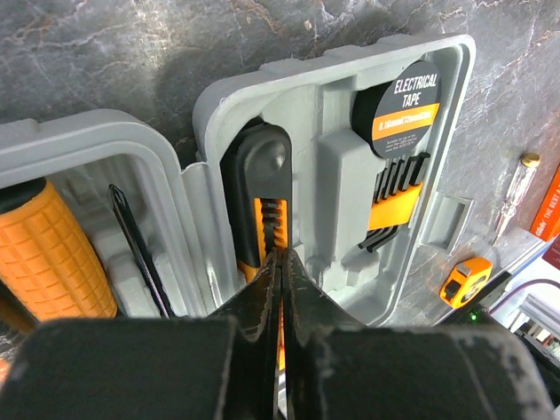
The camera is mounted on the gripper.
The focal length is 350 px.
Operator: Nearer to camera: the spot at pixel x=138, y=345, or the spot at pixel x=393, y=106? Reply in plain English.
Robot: Pretty sure it's the spot at pixel x=138, y=345.
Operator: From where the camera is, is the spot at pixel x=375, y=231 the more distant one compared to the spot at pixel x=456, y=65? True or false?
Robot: True
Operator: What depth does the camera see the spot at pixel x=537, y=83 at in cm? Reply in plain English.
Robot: 23.8 cm, roughly.
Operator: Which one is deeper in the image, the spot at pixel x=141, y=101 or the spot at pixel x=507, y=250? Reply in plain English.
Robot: Looks like the spot at pixel x=507, y=250.
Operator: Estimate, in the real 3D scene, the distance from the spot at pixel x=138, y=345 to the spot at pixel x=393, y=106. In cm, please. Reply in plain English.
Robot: Approximately 13.5 cm.
